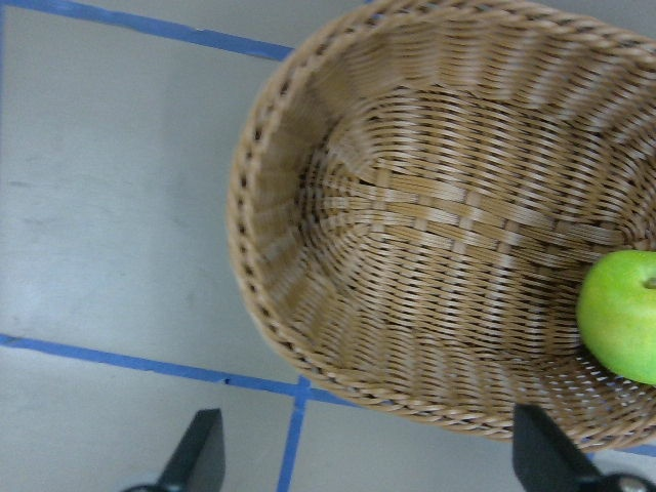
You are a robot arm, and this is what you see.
How far laterally do the gripper fingers have to travel to be aligned with the apple? Use a full sentence.
Compared with the fingertips, the apple sits off to the side by 16.5 centimeters right.
how far do the fingers have to go forward to get to the apple
Use a full sentence.
In the pointing direction, the distance still to close between the jaws and the apple is 13.7 centimeters.
